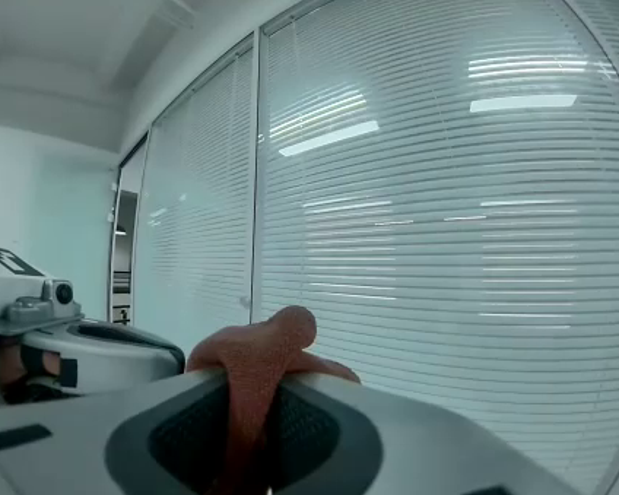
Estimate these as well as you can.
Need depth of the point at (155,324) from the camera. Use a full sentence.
The camera sees the point at (155,324) at a depth of 37.7 inches.
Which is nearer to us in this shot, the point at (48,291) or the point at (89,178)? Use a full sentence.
Weighing the point at (48,291) against the point at (89,178) for camera distance, the nearer is the point at (48,291).
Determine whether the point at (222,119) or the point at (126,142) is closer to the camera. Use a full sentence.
Comparing the point at (222,119) and the point at (126,142), the smaller distance from the camera belongs to the point at (222,119).
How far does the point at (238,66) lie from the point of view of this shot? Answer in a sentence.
The camera's distance to the point at (238,66) comes out to 33.0 inches.
